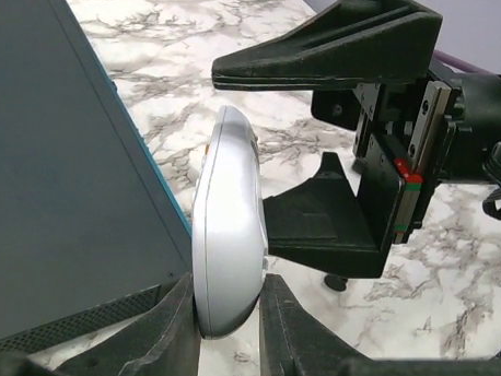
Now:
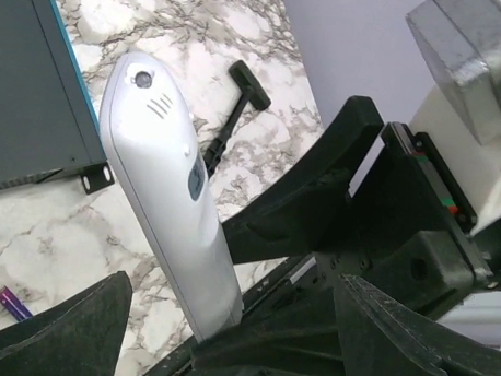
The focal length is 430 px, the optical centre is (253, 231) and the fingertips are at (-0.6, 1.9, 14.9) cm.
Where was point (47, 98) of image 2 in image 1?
[145, 228]
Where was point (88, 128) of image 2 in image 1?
[184, 242]
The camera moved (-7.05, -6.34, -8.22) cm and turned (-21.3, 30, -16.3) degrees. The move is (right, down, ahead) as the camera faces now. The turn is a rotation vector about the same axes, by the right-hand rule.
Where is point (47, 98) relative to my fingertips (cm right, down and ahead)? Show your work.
Same point in image 1: (145, 228)
Lens distortion: small
With the camera's turn undone = (145, 228) rotated by (21.3, -30, 16.3) degrees = (-158, -67)
Parallax in x = -158 - 47 = -205 px
Pixels from centre = -158 - 253 = -411 px
Depth = (focal length × move right - pixels from centre × move ahead) / parallax = (430 × (-7.05) - (-411) × (-8.22)) / (-205) = (-3031.5 - 3378.42) / (-205) = -6409.92 / (-205) = 31.3 cm
Right of the camera ≈ -15.2 cm
Down from the camera ≈ -9.8 cm
From the fingertips = (right, down, depth) - fingertips = (-15.2, -9.8, 31.3) - (-0.6, 1.9, 14.9) = (-14.6, -11.7, 16.4) cm
Would the fingertips close on that exact spot? no
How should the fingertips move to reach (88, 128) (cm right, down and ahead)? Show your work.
Same point in image 1: (184, 242)
Lens distortion: small
With the camera's turn undone = (184, 242) rotated by (21.3, -30, 16.3) degrees = (-88, -17)
Parallax in x = -88 - 88 = -176 px
Pixels from centre = -88 - 253 = -341 px
Depth = (focal length × move right - pixels from centre × move ahead) / parallax = (430 × (-7.05) - (-341) × (-8.22)) / (-176) = (-3031.5 - 2803.02) / (-176) = -5834.52 / (-176) = 33.2 cm
Right of the camera = (x - centre x) × depth / focal length = (88 - 253) × 33.2 / 430 = -12.7 cm
Down from the camera = (y - centre y) × depth / focal length = (128 - 231) × 33.2 / 430 = -8.0 cm
From the fingertips = (right, down, depth) - fingertips = (-12.7, -8.0, 33.2) - (-0.6, 1.9, 14.9) = (-12.1, -9.9, 18.3) cm
Would the fingertips close on that exact spot? no
